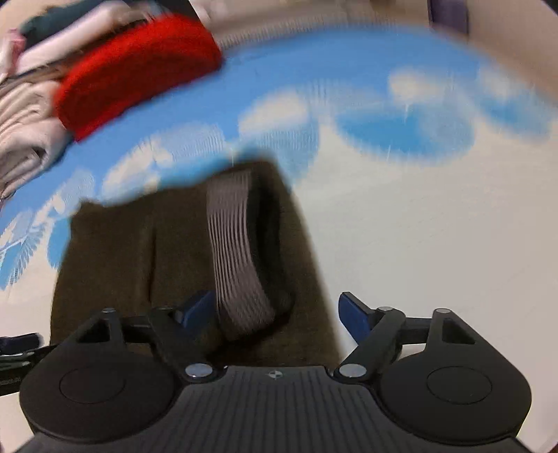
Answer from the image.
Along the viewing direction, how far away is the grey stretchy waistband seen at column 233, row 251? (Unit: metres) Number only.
0.19
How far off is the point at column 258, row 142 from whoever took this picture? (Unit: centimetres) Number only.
40
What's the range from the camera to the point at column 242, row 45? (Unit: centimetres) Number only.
84
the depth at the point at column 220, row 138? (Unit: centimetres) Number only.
43
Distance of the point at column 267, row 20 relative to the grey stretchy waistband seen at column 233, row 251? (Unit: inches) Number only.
48
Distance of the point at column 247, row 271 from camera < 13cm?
Nope.
